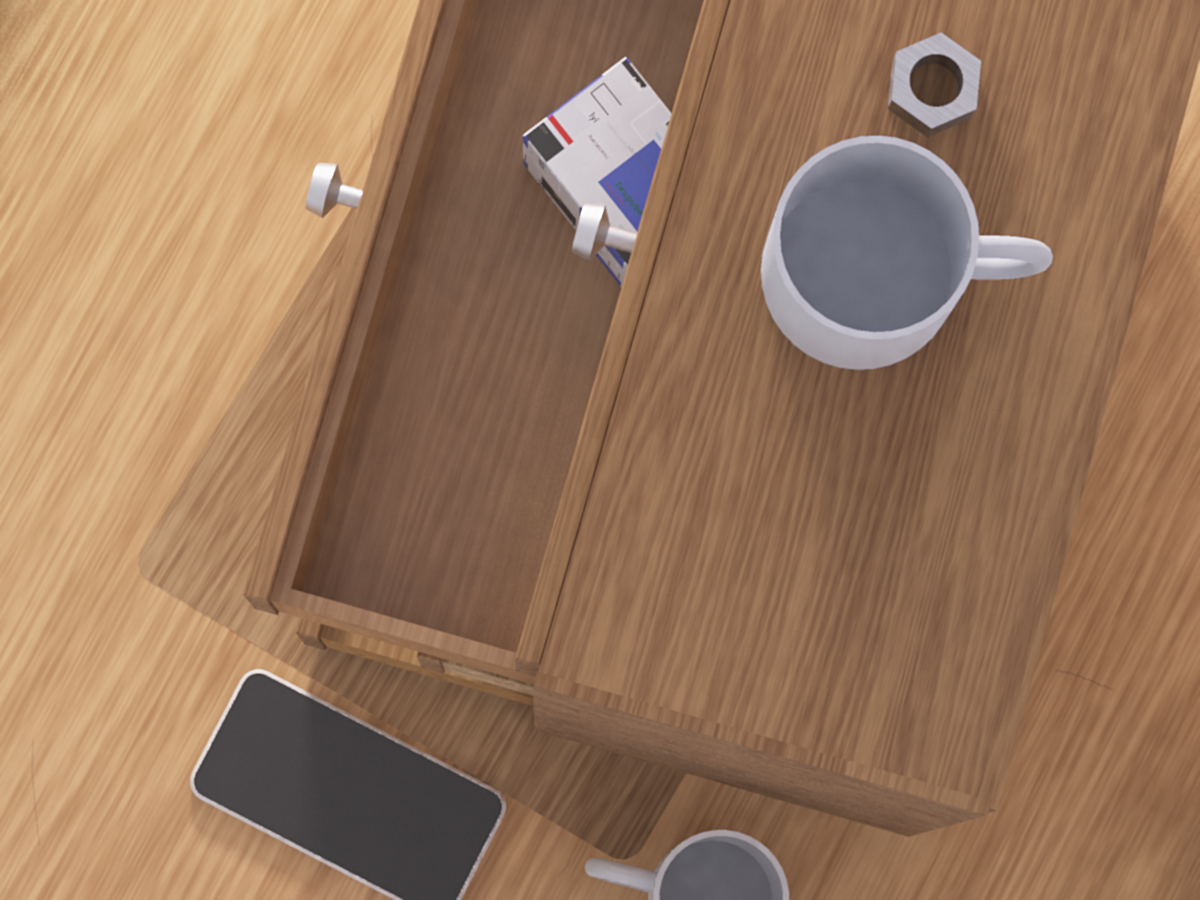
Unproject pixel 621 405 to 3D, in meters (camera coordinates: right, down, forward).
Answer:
(0.010, -0.020, 1.773)

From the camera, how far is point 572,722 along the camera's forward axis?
76.97 inches

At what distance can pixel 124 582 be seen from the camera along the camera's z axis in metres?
2.135

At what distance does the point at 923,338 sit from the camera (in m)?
1.735

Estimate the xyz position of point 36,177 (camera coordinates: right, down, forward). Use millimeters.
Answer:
(-310, -150, 2162)

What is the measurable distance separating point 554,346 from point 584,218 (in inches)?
5.88

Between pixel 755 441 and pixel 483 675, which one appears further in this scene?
pixel 483 675

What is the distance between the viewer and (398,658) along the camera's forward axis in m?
2.057

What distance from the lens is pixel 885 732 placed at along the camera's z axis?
1757 mm

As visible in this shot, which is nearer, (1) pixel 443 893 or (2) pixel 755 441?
(2) pixel 755 441

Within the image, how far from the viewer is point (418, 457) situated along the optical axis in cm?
195.1

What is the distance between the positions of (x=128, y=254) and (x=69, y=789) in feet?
0.966

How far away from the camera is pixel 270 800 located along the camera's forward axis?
2.114 m

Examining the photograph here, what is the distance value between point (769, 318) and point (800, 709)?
177 mm

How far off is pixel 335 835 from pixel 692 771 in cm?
19.6

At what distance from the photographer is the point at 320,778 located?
211.6cm

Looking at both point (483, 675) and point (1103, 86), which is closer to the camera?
point (1103, 86)
